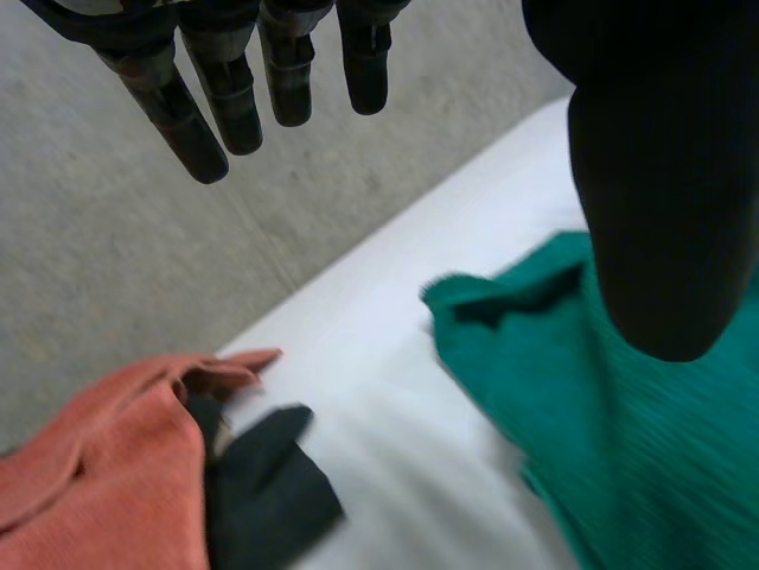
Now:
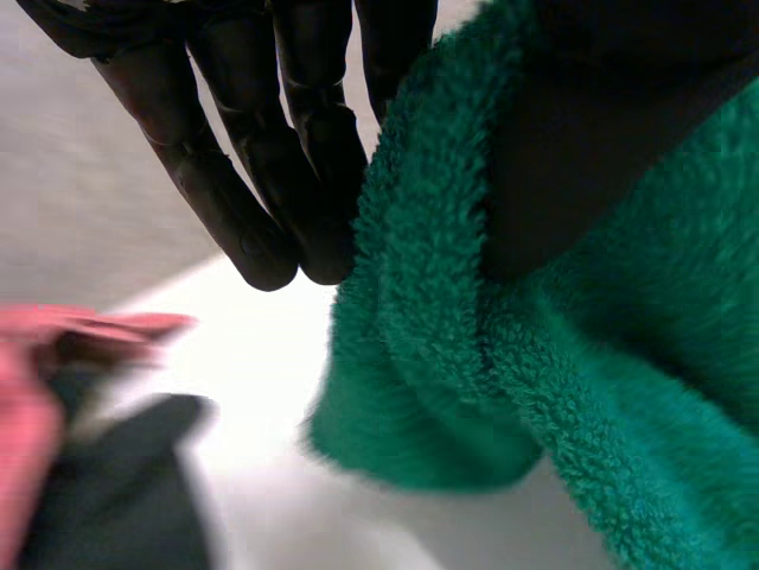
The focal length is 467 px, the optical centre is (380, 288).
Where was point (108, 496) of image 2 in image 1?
[256, 480]
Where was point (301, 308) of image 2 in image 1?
[371, 323]
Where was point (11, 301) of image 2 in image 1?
[137, 359]
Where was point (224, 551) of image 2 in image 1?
[349, 502]
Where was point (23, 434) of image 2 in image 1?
[189, 441]
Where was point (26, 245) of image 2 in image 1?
[143, 312]
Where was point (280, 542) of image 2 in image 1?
[389, 488]
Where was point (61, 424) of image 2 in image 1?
[203, 438]
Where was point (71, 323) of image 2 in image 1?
[196, 362]
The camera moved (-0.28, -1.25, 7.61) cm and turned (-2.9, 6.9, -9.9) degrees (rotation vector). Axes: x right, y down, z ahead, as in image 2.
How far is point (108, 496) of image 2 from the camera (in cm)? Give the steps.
Match in image 1: (256, 480)
Lens distortion: small
Corrected for the turn = (256, 480) rotated by (2.9, -6.9, 9.9) degrees = (166, 431)
Disparity in y = 431 − 496 = -65 px
Pixels from centre = 431 − 288 = 143 px
Depth = (focal length × move down − pixels from centre × move ahead) ÷ disparity = (467 × (-1.25) − 143 × 7.61) ÷ (-65) = (-583.75 − 1088.23) ÷ (-65) = -1671.98 ÷ (-65) = 25.7 cm
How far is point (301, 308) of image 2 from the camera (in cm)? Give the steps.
Match in image 1: (371, 323)
Lens distortion: small
Corrected for the turn = (371, 323) rotated by (2.9, -6.9, 9.9) degrees = (311, 293)
Disparity in y = 293 − 308 = -15 px
Pixels from centre = 293 − 288 = 5 px
Depth = (focal length × move down − pixels from centre × move ahead) ÷ disparity = (467 × (-1.25) − 5 × 7.61) ÷ (-15) = (-583.75 − 38.05) ÷ (-15) = -621.8 ÷ (-15) = 41.5 cm
